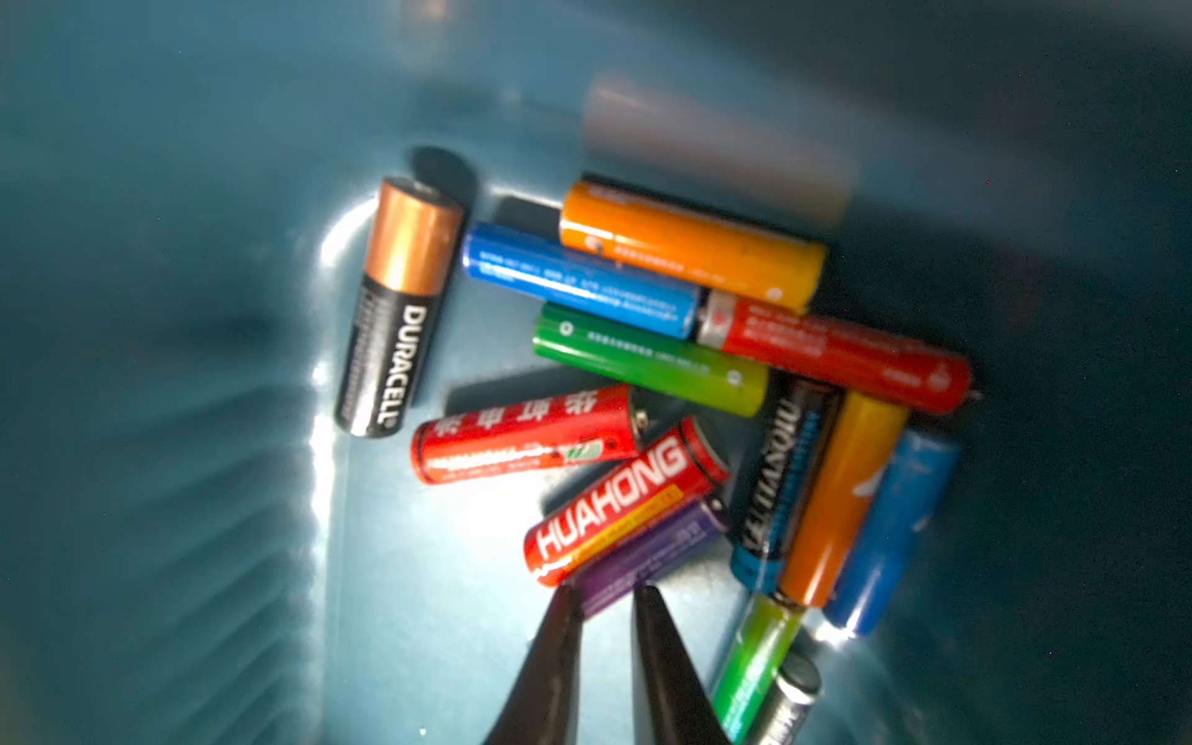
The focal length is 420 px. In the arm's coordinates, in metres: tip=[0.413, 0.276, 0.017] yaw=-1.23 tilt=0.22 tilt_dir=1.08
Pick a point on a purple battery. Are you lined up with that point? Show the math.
Purple battery: pixel (652, 549)
Where the gripper would land: (602, 589)
Gap right in the picture ~ 0.011 m
Gap up in the picture ~ 0.020 m
Picture right, in the arm's axes = (cos(yaw), sin(yaw)) = (cos(-1.23), sin(-1.23)) = (0.334, -0.942)
Picture up, in the arm's axes = (-sin(yaw), cos(yaw)) = (0.942, 0.334)
Move = gap right * picture right + gap up * picture up = 0.011 * (0.334, -0.942) + 0.020 * (0.942, 0.334) = (0.023, -0.004) m
Target = tip + move = (0.413, 0.276) + (0.023, -0.004) = (0.436, 0.272) m
Distance to move = sqrt(0.023**2 + (-0.004)**2) = 0.023 m
Lined up (within 0.02 m)? 0.023 >= 0.02, so no
